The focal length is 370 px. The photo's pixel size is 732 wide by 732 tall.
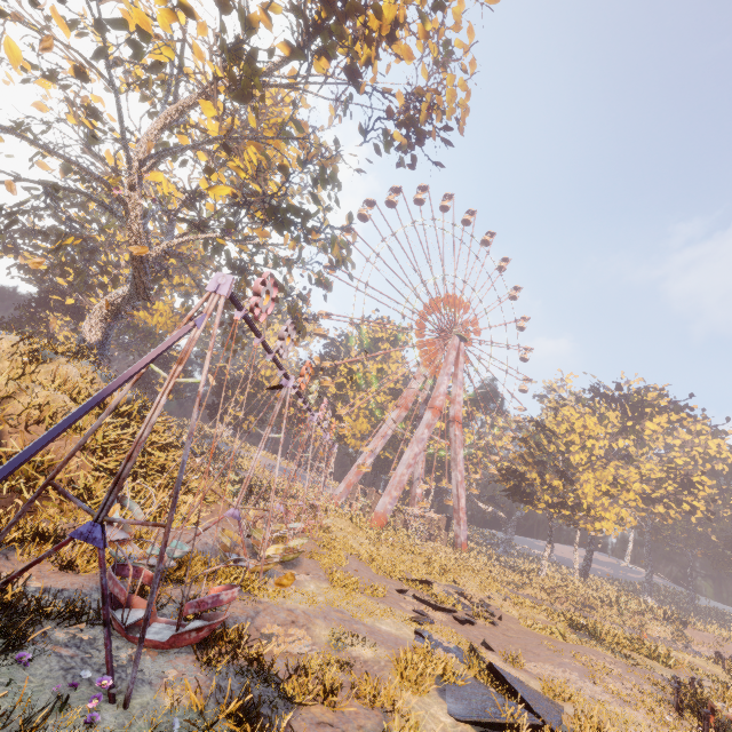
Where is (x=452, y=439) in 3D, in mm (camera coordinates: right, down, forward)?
(11178, 9549, 47375)

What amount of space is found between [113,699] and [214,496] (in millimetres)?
17461

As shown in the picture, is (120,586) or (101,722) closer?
(101,722)

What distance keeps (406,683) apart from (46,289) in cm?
6070

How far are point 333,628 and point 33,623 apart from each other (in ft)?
20.6

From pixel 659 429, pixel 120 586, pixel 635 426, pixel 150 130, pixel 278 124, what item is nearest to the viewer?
pixel 120 586

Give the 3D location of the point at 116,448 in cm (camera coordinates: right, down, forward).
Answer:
(-955, 317, 1399)

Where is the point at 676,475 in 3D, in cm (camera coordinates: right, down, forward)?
(4080, 1435, 4809)

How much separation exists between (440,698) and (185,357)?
8.72 meters

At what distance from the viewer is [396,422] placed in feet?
145

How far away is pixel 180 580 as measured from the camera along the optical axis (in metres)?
9.59

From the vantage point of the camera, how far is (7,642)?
4836mm

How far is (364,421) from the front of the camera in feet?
166

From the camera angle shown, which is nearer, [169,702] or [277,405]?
[169,702]

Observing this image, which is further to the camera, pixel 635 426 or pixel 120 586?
pixel 635 426

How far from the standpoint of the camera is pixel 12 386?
41.0 feet

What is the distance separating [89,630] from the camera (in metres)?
6.33

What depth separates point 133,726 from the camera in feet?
14.6

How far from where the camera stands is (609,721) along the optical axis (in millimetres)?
8508

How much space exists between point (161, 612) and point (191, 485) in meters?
11.0

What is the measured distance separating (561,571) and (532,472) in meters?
49.8

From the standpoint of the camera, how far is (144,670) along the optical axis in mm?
5605

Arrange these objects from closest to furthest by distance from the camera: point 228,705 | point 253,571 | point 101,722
point 101,722 → point 228,705 → point 253,571
